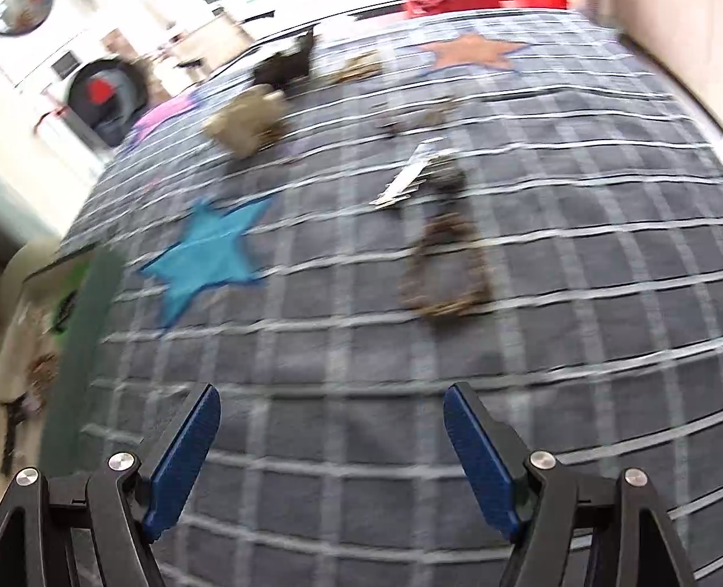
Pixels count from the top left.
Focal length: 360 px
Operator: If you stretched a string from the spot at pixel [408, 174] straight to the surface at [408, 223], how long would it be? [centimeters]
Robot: 3.9 centimetres
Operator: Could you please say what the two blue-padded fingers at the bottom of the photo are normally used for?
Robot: Gripping and picking up objects
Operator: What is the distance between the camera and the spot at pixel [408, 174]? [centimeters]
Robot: 22.8 centimetres
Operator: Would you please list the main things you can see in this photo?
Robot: There is a dark grey checked cloth with coloured stars, a brownish ring, a silvery-white item, a beige lumpy object, a dark object behind it, a green-sided container on the left and two blue-padded gripper fingers.
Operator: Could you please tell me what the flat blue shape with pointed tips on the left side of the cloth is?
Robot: A blue star
